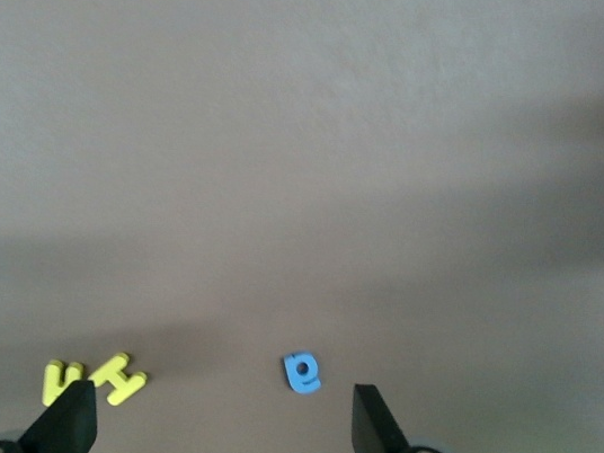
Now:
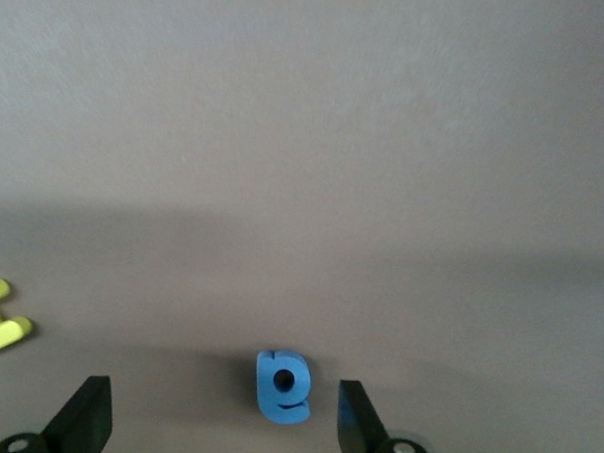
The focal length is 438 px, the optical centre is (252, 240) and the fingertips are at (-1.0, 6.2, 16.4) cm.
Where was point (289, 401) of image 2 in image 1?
[307, 379]
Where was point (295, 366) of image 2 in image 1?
[307, 359]
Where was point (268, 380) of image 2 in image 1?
[293, 370]
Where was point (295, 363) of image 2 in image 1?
[307, 357]
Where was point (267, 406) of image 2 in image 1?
[295, 384]
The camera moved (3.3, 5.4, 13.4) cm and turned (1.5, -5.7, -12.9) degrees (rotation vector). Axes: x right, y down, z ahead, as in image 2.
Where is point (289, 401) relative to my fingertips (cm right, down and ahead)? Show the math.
Same point in image 1: (307, 379)
Lens distortion: small
Without the rotation = (307, 379) rotated by (-1.5, 5.7, 12.9) degrees = (318, 408)
Disparity in x = 318 - 289 = 29 px
Pixels from centre = 318 - 252 = 66 px
Depth = (focal length · move right - pixels from centre · move ahead) / disparity = (438 · 3.3 - 66 · 13.4) / 29 = (1445.4 - 884.4) / 29 = 561 / 29 = 19.3 cm
Right of the camera = (x - centre x) · depth / focal length = (289 - 252) · 19.3 / 438 = 1.6 cm
Down from the camera = (y - centre y) · depth / focal length = (401 - 240) · 19.3 / 438 = 7.1 cm
From the fingertips = (right, down, depth) - fingertips = (1.6, 7.1, 19.3) - (-1.0, 6.2, 16.4) = (2.6, 0.9, 2.9) cm
Would closing now pinch that exact spot? no
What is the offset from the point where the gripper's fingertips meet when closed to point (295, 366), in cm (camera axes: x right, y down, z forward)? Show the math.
Same point in image 1: (307, 359)
Lens distortion: small
Without the rotation = (307, 359) rotated by (-1.5, 5.7, 12.9) degrees = (322, 388)
Disparity in x = 322 - 295 = 27 px
Pixels from centre = 322 - 252 = 70 px
Depth = (focal length · move right - pixels from centre · move ahead) / disparity = (438 · 3.3 - 70 · 13.4) / 27 = (1445.4 - 938) / 27 = 507.4 / 27 = 18.8 cm
Right of the camera = (x - centre x) · depth / focal length = (295 - 252) · 18.8 / 438 = 1.8 cm
Down from the camera = (y - centre y) · depth / focal length = (366 - 240) · 18.8 / 438 = 5.4 cm
From the fingertips = (right, down, depth) - fingertips = (1.8, 5.4, 18.8) - (-1.0, 6.2, 16.4) = (2.8, -0.8, 2.4) cm
Would closing now pinch that exact spot? no
